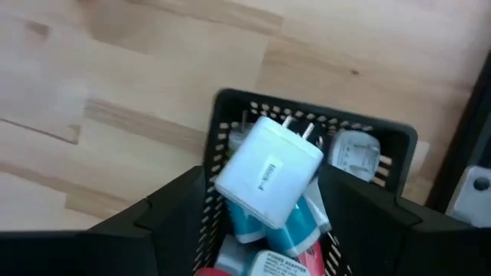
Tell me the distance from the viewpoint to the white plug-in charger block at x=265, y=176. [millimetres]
The white plug-in charger block at x=265, y=176 appears at a camera distance of 131 millimetres.

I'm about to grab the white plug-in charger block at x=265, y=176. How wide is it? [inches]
A grasp on the white plug-in charger block at x=265, y=176 requires a jaw opening of about 1.6 inches.

